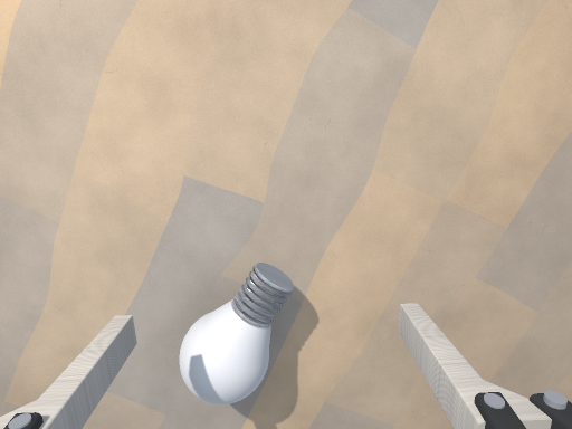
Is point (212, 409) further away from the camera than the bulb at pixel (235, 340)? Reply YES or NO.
YES.

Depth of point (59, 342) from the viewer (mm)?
Roughly 225 mm from the viewpoint.

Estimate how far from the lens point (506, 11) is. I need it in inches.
About 7.4 in from the camera.

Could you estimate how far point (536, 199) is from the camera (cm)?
21.4 cm from the camera.

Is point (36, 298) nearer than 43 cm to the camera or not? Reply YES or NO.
YES.

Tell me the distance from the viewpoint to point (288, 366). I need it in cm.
It's 23.6 cm away.

